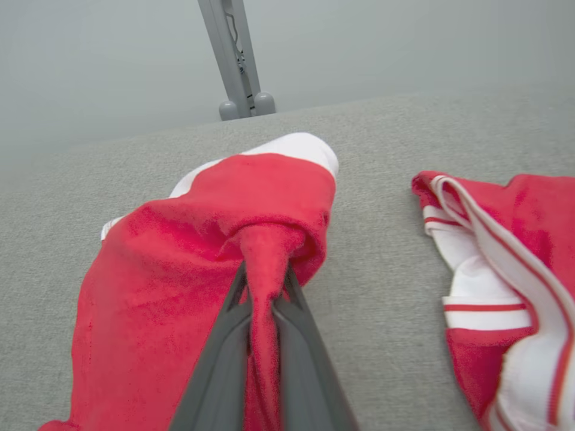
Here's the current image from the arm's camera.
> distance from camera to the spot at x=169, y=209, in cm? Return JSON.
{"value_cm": 11.9}
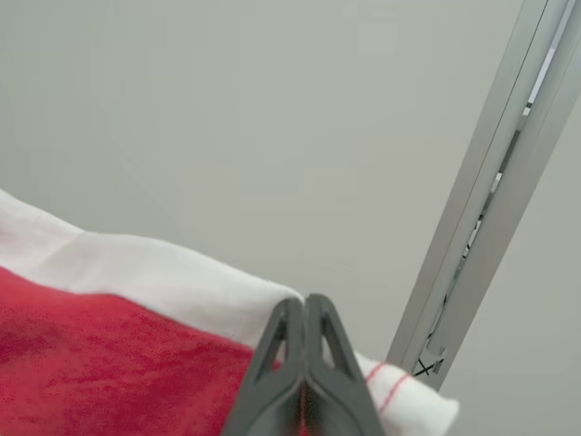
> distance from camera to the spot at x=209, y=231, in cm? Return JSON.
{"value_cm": 60.7}
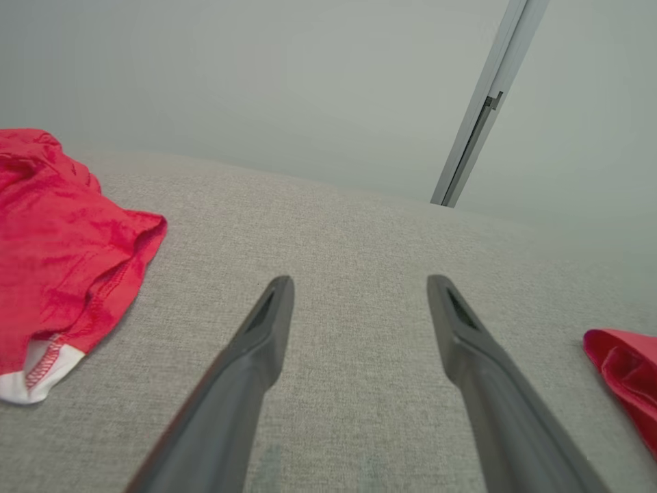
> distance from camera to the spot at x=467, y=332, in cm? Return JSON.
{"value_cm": 7.9}
